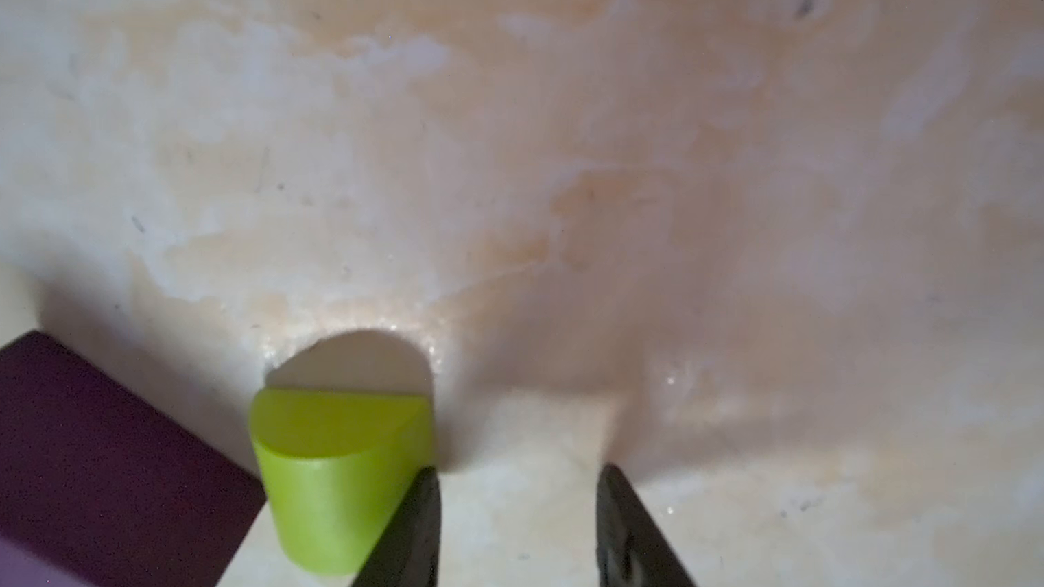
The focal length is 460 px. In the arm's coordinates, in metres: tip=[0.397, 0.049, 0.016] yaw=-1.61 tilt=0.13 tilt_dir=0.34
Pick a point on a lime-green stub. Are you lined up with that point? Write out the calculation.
Lime-green stub: pixel (339, 475)
Spot straight below the gripper: (511, 471)
Gap right in the picture ~ -0.031 m
Gap up in the picture ~ 0.015 m
Picture right, in the arm's axes = (cos(yaw), sin(yaw)) = (cos(-1.61), sin(-1.61)) = (-0.039, -0.999)
Picture up, in the arm's axes = (-sin(yaw), cos(yaw)) = (0.999, -0.039)
Move = gap right * picture right + gap up * picture up = -0.031 * (-0.039, -0.999) + 0.015 * (0.999, -0.039) = (0.016, 0.030) m
Goal = tip + move = (0.397, 0.049) + (0.016, 0.030) = (0.413, 0.079) m
Distance to move = sqrt(0.016**2 + 0.030**2) = 0.034 m
Lined up (within 0.02 m)? 0.034 >= 0.02, so no
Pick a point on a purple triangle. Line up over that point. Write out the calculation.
Purple triangle: pixel (46, 475)
Spot straight below the gripper: (511, 471)
Gap right in the picture ~ -0.083 m
Gap up in the picture ~ 0.015 m
Picture right, in the arm's axes = (cos(yaw), sin(yaw)) = (cos(-1.61), sin(-1.61)) = (-0.039, -0.999)
Picture up, in the arm's axes = (-sin(yaw), cos(yaw)) = (0.999, -0.039)
Move = gap right * picture right + gap up * picture up = -0.083 * (-0.039, -0.999) + 0.015 * (0.999, -0.039) = (0.018, 0.082) m
Goal = tip + move = (0.397, 0.049) + (0.018, 0.082) = (0.415, 0.131) m
Distance to move = sqrt(0.018**2 + 0.082**2) = 0.084 m
Already lined up (within 0.02 m)? 0.084 >= 0.02, so no
